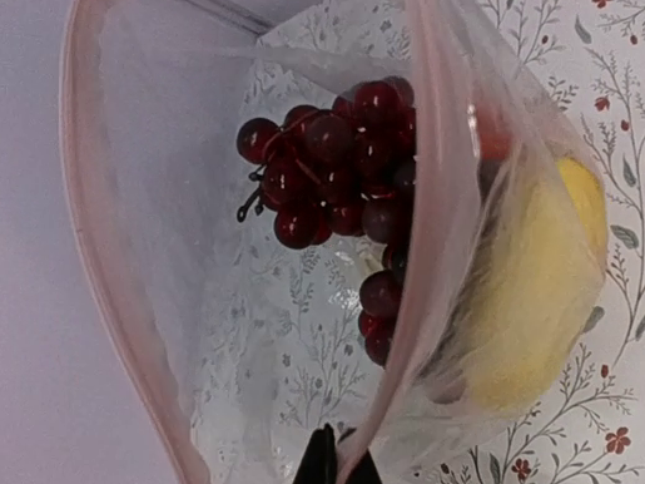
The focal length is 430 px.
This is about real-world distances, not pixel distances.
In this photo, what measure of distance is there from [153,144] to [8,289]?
0.304 m

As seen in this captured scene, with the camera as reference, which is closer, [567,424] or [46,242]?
[567,424]

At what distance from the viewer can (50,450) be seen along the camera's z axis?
49.5cm

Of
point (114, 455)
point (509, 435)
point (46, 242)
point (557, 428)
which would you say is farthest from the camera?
point (114, 455)

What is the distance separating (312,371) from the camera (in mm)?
437

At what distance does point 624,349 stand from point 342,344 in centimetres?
26.1

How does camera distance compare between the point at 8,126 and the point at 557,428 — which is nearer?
the point at 557,428

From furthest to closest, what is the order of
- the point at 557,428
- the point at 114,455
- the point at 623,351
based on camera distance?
the point at 114,455 → the point at 557,428 → the point at 623,351

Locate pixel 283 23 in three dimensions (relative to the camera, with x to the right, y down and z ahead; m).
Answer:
(-0.065, -0.355, 0.632)

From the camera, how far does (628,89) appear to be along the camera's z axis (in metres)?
0.237

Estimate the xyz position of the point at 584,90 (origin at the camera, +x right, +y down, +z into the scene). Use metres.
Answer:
(0.195, -0.112, 0.264)

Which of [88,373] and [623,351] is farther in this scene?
[88,373]

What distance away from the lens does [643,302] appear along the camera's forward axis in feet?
0.709

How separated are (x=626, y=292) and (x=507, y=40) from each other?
0.231 m

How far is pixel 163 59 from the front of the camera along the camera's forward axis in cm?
61.2

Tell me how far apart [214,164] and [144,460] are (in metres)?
0.499

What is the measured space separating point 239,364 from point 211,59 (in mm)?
491

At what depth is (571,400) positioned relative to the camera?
0.240 meters

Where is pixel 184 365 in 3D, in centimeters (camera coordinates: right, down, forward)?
(-21.9, 19.6, 63.6)

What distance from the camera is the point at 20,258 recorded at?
1.592ft

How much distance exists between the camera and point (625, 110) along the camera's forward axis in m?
0.238

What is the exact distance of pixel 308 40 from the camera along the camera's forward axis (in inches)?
21.95

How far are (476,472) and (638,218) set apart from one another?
0.217 meters
